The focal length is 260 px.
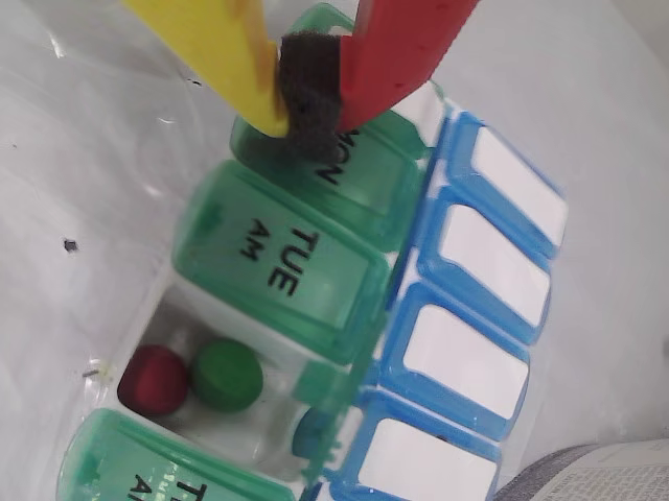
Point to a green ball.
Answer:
(228, 374)

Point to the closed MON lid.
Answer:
(360, 183)

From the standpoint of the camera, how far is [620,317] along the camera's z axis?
10.6 centimetres

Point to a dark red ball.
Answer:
(154, 380)

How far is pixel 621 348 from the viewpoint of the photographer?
107 millimetres

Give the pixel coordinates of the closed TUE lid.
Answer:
(281, 261)
